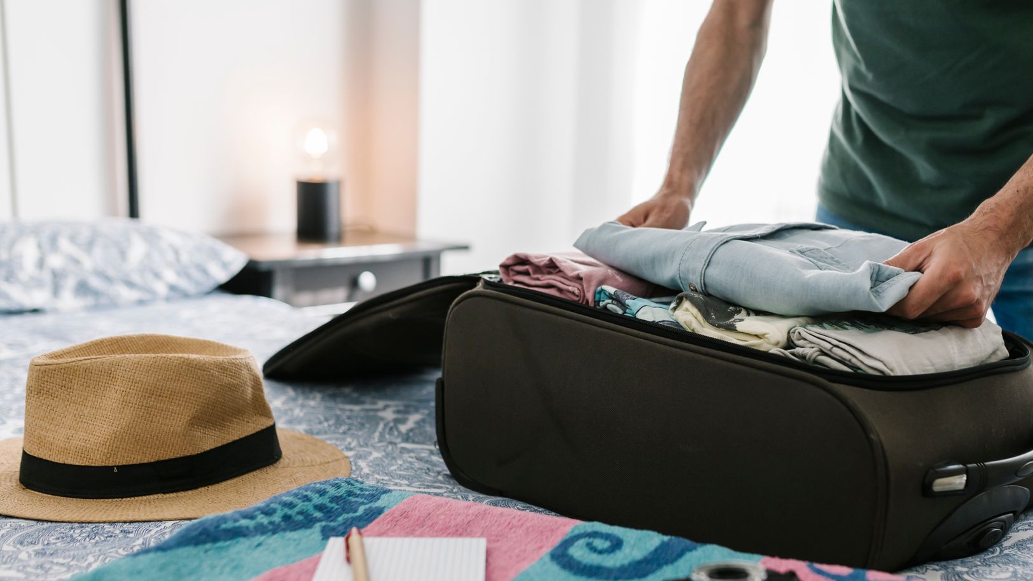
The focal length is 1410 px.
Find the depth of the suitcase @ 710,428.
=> 43.0 in
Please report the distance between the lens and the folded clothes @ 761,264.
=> 45.7 in
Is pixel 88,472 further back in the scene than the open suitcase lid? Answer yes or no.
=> no
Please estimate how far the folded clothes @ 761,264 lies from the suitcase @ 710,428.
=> 6.1 in
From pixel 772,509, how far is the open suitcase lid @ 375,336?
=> 24.1 in
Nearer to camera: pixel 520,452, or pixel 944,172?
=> pixel 520,452
